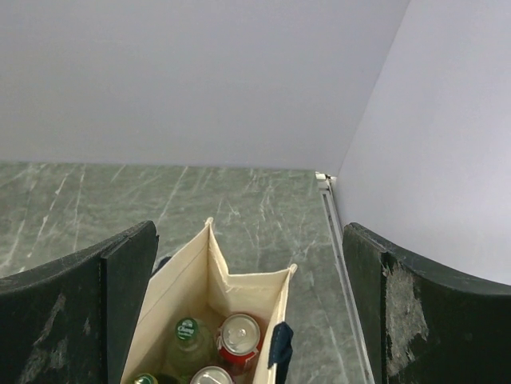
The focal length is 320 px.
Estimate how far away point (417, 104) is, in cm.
48.6
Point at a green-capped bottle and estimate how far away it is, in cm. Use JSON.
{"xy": [187, 333], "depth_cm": 37.3}
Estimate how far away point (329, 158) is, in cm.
79.6
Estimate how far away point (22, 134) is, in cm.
68.3
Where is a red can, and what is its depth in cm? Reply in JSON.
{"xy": [239, 337], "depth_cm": 42.5}
